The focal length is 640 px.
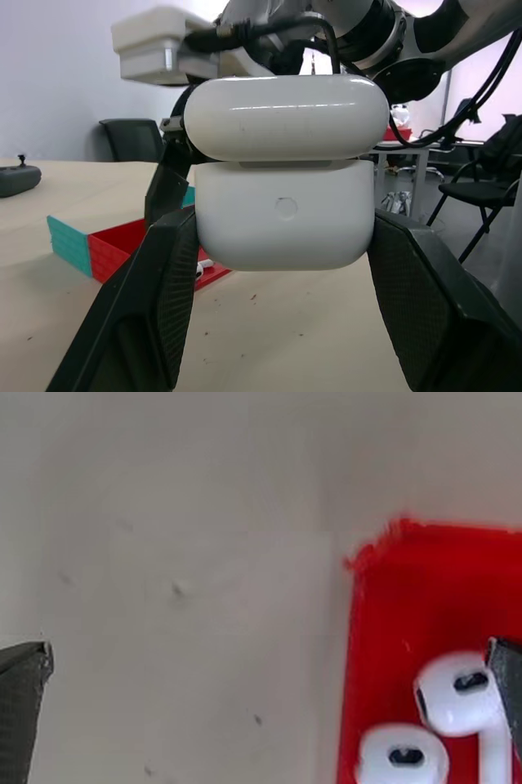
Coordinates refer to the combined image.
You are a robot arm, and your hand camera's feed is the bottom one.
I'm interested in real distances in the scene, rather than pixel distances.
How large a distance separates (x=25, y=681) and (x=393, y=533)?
0.084 m

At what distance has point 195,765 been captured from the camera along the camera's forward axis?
153 mm

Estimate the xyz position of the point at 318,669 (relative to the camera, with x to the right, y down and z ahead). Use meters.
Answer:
(0.014, 0.020, 0.153)

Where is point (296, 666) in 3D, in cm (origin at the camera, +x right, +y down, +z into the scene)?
(0.8, 1.9, 15.3)

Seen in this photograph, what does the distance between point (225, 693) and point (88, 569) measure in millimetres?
46

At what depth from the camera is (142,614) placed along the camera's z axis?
155mm

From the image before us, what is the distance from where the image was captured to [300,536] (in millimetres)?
154

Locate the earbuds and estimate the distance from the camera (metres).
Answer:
[426, 747], 0.138 metres

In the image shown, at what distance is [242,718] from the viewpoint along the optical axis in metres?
0.154

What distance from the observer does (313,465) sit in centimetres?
15.4

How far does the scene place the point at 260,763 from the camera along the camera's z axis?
0.153 m

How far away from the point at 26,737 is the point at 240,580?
0.074 meters

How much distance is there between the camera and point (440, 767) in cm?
13.8

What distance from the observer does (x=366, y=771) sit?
140mm
